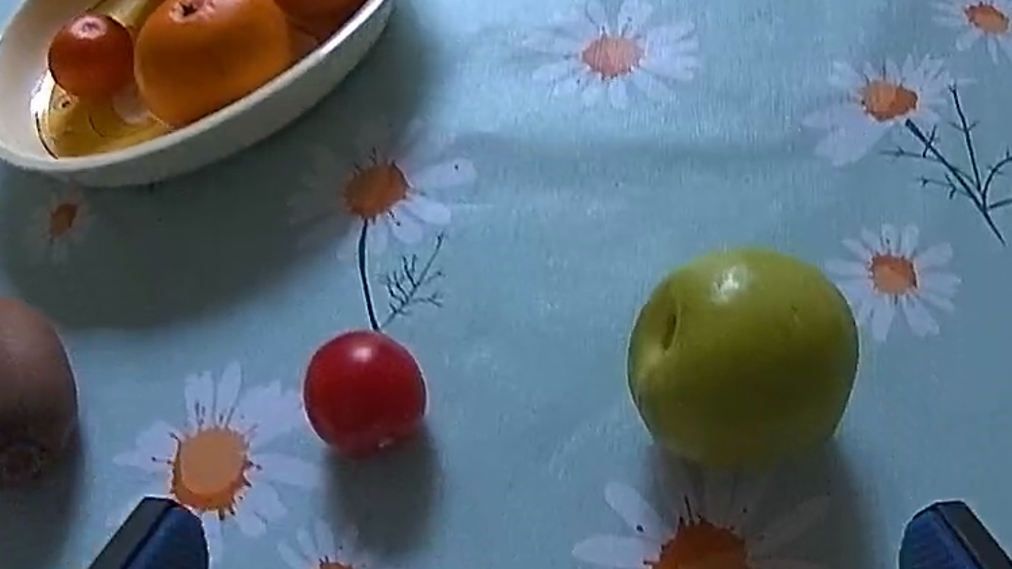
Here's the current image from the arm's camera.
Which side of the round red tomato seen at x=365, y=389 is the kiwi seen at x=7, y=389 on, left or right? Left
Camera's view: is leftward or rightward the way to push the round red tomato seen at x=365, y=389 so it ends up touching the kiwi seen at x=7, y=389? Leftward
